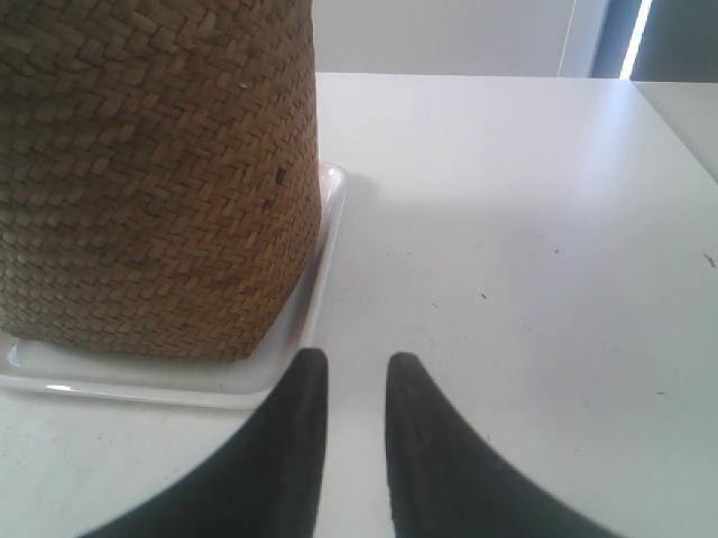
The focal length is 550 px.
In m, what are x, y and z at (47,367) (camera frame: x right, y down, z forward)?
(-0.180, 0.071, 0.325)

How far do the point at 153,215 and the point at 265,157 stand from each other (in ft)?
0.188

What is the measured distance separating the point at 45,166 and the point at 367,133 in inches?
15.56

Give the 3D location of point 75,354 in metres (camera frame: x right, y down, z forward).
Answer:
(-0.167, 0.065, 0.331)

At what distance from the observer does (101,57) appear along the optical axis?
0.194 meters

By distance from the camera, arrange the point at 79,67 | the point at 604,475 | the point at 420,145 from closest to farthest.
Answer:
the point at 79,67, the point at 604,475, the point at 420,145

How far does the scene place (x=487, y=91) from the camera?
2.195 ft

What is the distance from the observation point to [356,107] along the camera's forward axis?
2.088ft

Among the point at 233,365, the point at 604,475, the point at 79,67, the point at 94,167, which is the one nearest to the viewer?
the point at 79,67

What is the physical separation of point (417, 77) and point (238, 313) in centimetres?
50.4

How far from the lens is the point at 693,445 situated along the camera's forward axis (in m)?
0.281

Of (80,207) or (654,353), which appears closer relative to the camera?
(80,207)

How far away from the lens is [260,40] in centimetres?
23.1

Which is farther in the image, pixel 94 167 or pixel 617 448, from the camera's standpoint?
pixel 617 448

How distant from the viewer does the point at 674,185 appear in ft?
1.588

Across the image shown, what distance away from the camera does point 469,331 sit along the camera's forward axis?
1.138 feet

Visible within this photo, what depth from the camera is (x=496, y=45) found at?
0.803 meters

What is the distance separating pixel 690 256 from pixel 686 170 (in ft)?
0.442

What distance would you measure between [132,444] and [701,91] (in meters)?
0.696

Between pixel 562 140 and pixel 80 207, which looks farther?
pixel 562 140

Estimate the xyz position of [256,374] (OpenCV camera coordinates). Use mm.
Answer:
(-58, 74, 316)

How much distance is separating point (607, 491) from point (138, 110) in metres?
0.266

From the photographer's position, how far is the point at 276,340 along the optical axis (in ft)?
1.104
